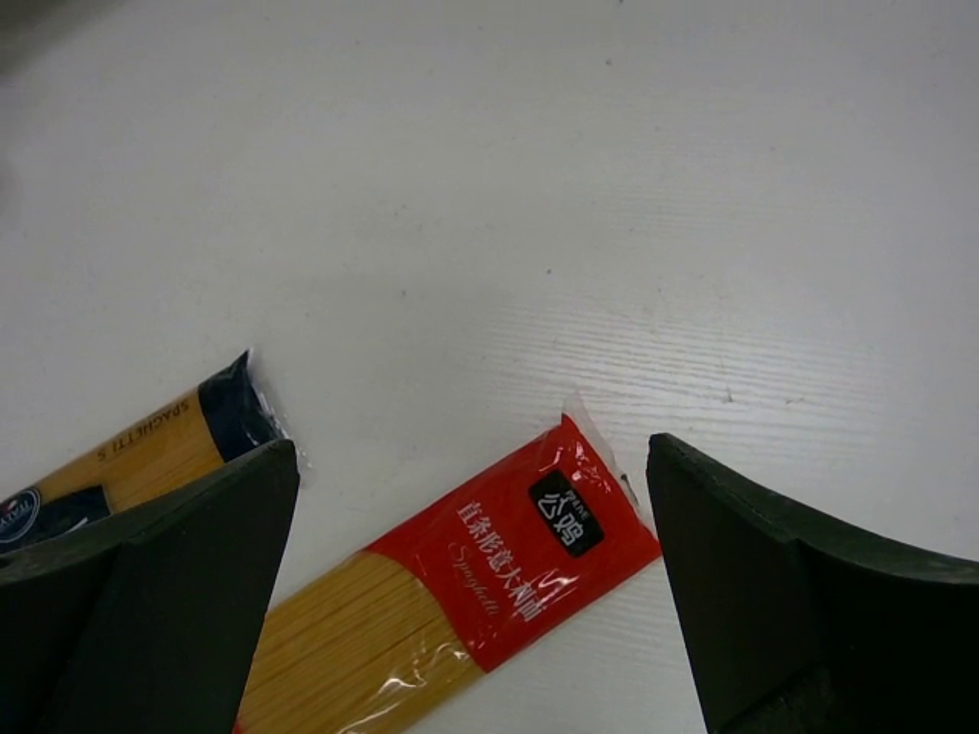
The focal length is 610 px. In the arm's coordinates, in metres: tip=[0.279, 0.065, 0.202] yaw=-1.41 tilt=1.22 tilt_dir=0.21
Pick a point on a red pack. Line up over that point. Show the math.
Red pack: at (505, 566)
Spot straight below the gripper: (519, 514)
Error right in the picture ≈ -0.008 m
Error up in the picture ≈ -0.023 m
Picture right, in the arm's axes = (cos(yaw), sin(yaw)) = (cos(-1.41), sin(-1.41)) = (0.160, -0.987)
Picture up, in the arm's axes = (-sin(yaw), cos(yaw)) = (0.987, 0.160)
Move = error right × picture right + error up × picture up = -0.008 × (0.160, -0.987) + (-0.023) × (0.987, 0.160) = (-0.024, 0.004) m
Goal = tip + move = (0.279, 0.065) + (-0.024, 0.004) = (0.255, 0.069) m
Length of the move = √((-0.024)² + 0.004²) = 0.024 m
Lined up before the move (within 0.02 m)? 0.024 ≥ 0.02, so no
